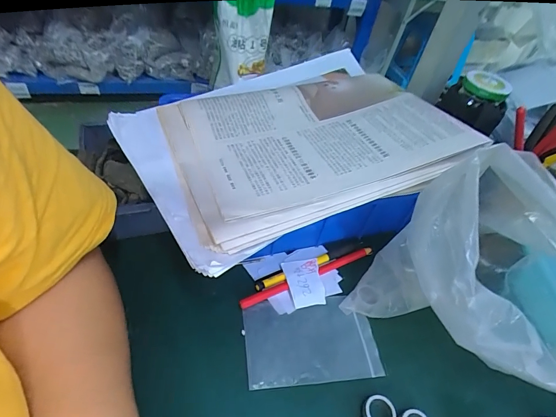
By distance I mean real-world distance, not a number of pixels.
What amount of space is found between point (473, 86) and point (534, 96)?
0.129 m

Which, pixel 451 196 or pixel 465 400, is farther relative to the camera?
pixel 465 400

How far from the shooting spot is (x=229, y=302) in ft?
1.087

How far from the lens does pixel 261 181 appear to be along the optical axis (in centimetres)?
30.5

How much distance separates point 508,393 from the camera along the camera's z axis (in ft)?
1.012

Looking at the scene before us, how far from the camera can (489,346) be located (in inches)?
9.42

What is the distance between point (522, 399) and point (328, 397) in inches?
6.99

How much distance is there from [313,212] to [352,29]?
1474 mm

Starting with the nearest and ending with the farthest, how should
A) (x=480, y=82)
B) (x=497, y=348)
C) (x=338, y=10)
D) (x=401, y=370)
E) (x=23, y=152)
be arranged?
(x=23, y=152)
(x=497, y=348)
(x=401, y=370)
(x=480, y=82)
(x=338, y=10)

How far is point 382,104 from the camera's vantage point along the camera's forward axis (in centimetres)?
37.5

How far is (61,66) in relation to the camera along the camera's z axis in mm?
2260

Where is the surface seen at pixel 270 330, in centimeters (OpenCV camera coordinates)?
(-0.8, 11.5, 32.2)

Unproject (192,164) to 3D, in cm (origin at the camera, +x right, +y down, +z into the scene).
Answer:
(-8.4, -4.3, 33.4)

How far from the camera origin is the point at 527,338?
9.28 inches

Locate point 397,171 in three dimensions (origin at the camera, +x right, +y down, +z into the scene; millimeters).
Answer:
(106, -33, 301)

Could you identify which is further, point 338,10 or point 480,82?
point 338,10

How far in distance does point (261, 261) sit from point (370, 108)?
20.7 cm

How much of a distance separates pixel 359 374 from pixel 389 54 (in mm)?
1429

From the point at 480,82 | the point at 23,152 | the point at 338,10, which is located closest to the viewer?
the point at 23,152

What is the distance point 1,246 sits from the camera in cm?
17.8

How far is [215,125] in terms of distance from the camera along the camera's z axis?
14.75 inches

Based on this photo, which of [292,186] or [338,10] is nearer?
[292,186]

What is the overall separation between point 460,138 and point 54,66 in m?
2.709
